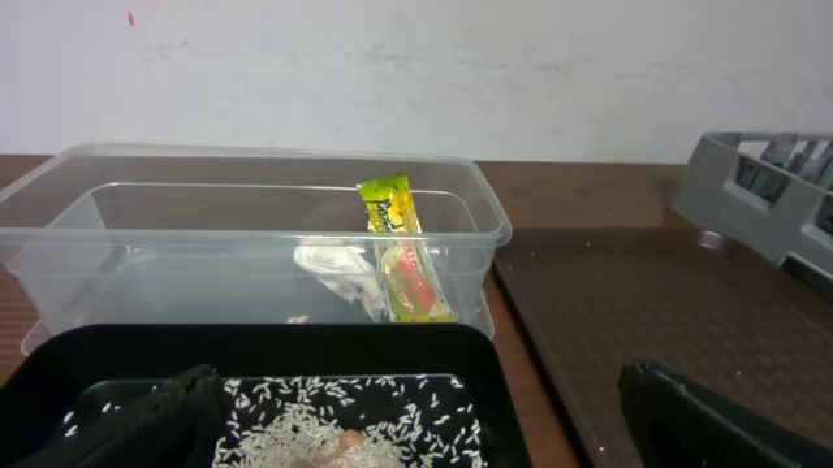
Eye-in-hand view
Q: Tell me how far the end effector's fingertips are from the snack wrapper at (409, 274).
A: About 181 mm from the snack wrapper at (409, 274).
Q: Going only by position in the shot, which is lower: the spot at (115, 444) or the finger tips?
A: In the shot, the spot at (115, 444) appears lower than the finger tips.
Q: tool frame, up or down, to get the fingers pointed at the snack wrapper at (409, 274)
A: It's down.
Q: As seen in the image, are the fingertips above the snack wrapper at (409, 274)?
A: No.
